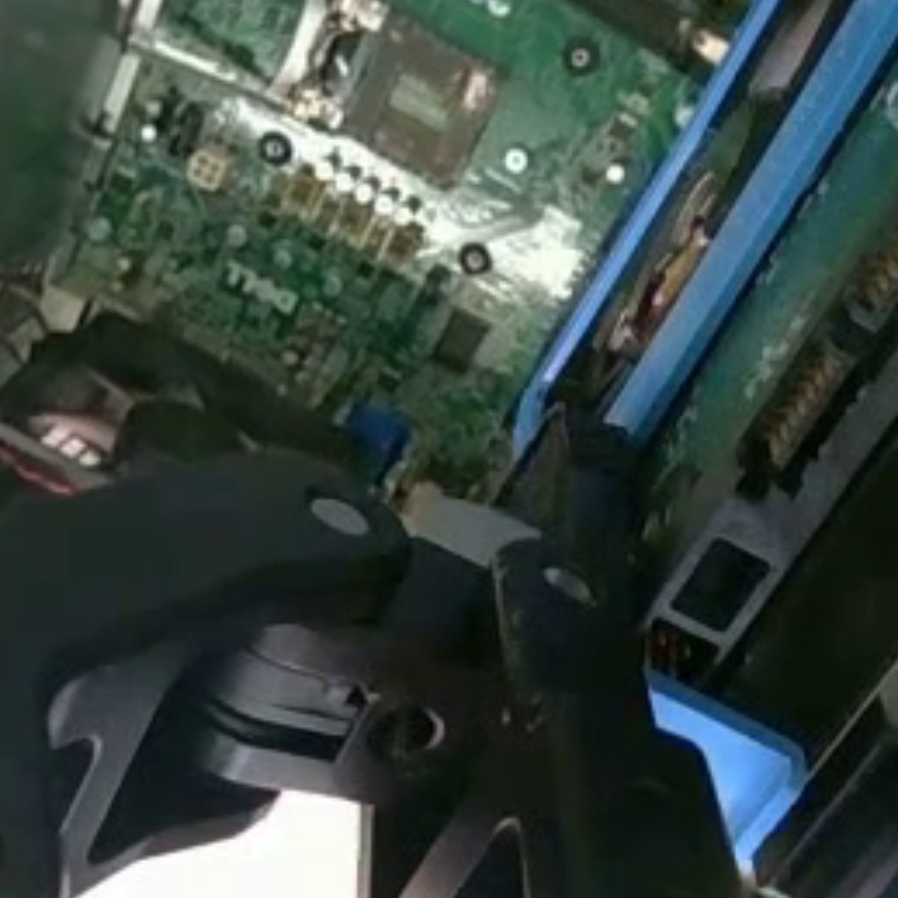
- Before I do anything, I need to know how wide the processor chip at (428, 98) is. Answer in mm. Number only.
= 41
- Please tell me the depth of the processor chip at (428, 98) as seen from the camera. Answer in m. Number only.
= 0.443
